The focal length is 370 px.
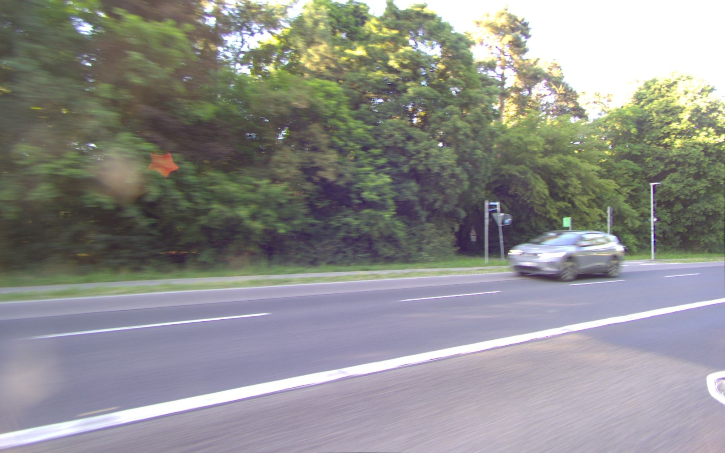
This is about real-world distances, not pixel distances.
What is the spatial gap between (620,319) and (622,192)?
29145 millimetres

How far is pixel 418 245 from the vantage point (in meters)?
19.9

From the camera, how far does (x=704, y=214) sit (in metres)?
32.4

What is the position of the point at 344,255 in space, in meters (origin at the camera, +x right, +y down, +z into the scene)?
(-0.96, 1.16, 17.21)

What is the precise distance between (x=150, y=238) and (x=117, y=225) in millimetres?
1092

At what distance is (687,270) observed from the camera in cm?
1490

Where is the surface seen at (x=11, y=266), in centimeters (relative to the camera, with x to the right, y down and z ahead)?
(-1129, 115, 1185)

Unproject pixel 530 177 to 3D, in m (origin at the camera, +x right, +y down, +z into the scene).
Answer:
(11.30, -3.37, 25.46)

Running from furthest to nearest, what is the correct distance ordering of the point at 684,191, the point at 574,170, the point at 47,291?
1. the point at 684,191
2. the point at 574,170
3. the point at 47,291

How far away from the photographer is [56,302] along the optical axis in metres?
6.82

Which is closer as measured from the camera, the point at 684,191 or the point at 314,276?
the point at 314,276

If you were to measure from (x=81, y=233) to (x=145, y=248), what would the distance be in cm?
188

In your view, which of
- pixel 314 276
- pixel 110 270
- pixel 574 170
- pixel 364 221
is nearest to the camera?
pixel 314 276

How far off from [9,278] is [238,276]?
6.36 m

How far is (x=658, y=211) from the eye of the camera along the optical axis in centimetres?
3230

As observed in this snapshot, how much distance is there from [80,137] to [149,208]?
2.88 meters

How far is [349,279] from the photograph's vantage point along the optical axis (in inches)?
413

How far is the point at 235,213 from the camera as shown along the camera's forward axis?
13.5 meters

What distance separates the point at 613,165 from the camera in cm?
3155

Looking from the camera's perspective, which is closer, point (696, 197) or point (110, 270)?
point (110, 270)

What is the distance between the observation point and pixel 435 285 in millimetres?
9713

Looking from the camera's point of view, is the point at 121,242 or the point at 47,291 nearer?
the point at 47,291

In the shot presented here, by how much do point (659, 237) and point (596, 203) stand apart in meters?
10.2
